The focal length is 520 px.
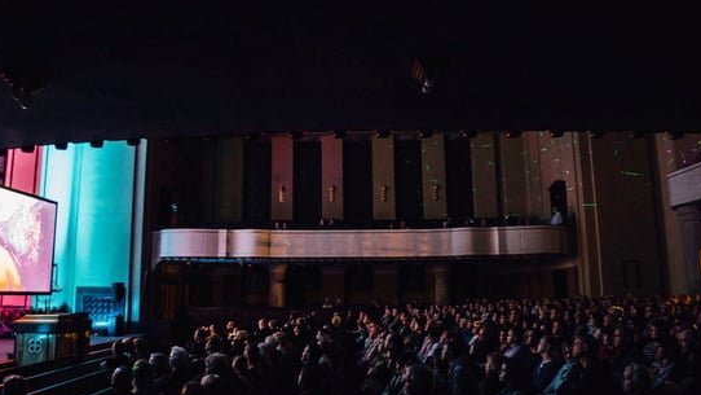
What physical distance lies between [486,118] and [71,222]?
1709 cm

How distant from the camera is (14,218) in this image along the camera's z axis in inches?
337

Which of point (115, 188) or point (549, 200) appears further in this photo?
point (549, 200)

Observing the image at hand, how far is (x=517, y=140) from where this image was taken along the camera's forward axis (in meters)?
25.5

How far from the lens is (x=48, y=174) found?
1823 cm

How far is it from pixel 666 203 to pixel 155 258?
58.9 ft

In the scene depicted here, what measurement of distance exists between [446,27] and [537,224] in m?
17.5

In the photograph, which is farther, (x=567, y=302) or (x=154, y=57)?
(x=567, y=302)

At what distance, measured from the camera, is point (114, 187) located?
18740 mm

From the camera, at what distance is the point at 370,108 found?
5.27 meters

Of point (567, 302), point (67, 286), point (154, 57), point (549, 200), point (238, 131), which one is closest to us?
point (154, 57)

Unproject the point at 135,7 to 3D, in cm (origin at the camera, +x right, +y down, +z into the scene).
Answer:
(-139, -122, 337)

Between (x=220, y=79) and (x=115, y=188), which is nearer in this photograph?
(x=220, y=79)

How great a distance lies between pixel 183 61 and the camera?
4138mm

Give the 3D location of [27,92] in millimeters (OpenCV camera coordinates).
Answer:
(-2639, -854, 4211)

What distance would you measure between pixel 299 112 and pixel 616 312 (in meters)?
7.26

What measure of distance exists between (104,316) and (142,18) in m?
16.6

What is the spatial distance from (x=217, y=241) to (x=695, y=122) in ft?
54.3

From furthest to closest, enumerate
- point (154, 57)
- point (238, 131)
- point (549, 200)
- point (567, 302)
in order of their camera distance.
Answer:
point (549, 200) > point (567, 302) > point (238, 131) > point (154, 57)

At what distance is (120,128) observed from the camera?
18.7 feet

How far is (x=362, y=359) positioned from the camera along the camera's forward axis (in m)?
7.72

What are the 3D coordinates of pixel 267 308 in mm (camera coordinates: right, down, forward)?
(-2937, 3911, 18051)

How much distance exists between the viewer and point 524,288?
2449cm
